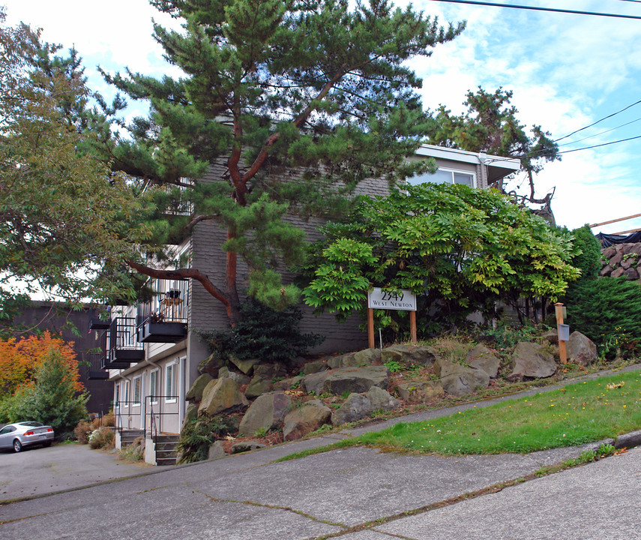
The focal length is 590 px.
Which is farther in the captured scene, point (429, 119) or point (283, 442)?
point (429, 119)

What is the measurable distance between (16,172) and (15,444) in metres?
22.0

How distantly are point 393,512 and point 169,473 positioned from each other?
5127mm

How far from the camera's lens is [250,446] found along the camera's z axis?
11.0 m

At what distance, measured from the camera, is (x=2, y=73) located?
8039 millimetres

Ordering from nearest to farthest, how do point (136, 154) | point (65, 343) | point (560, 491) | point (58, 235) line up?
point (560, 491), point (58, 235), point (136, 154), point (65, 343)

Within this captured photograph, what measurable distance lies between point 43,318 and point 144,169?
251 inches

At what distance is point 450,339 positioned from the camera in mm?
14547

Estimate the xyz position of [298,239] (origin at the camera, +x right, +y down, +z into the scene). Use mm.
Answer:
(-513, -716, 13828)

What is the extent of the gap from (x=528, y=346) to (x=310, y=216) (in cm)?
641

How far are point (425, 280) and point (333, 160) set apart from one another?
4.10 m

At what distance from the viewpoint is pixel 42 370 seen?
27.9 m

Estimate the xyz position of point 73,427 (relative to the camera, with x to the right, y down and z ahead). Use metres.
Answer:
(-11.99, 7.63, 28.48)

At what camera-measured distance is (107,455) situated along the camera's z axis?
750 inches

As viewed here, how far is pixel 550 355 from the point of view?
42.8 feet

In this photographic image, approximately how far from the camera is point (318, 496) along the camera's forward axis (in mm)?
6023

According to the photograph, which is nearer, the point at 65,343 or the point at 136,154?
the point at 136,154

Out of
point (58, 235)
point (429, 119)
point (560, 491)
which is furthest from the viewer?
point (429, 119)

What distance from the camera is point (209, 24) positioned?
1622cm

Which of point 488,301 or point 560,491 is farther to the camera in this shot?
point 488,301

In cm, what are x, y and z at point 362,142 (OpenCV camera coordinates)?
(104, -316, 1448)

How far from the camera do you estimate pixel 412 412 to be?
11.0 meters

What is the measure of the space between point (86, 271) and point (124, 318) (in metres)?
13.6
